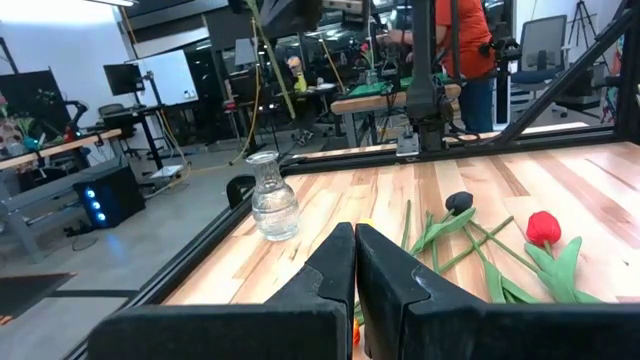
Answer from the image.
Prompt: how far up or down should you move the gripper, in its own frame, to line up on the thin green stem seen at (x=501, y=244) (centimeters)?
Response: It's 14.8 cm down.

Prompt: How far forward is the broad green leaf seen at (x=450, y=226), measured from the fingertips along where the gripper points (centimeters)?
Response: I'd say 28.3 cm.

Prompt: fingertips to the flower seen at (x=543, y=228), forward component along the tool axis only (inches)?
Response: 9.3 in from the fingertips.

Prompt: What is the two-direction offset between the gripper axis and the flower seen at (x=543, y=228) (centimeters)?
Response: Go 24.4 cm right and 12.1 cm down.

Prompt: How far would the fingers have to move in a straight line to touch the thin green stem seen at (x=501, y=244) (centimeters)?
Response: My estimate: 35.3 cm.

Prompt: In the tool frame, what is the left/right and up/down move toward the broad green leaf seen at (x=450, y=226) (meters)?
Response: Go 0.156 m right and 0.143 m down.

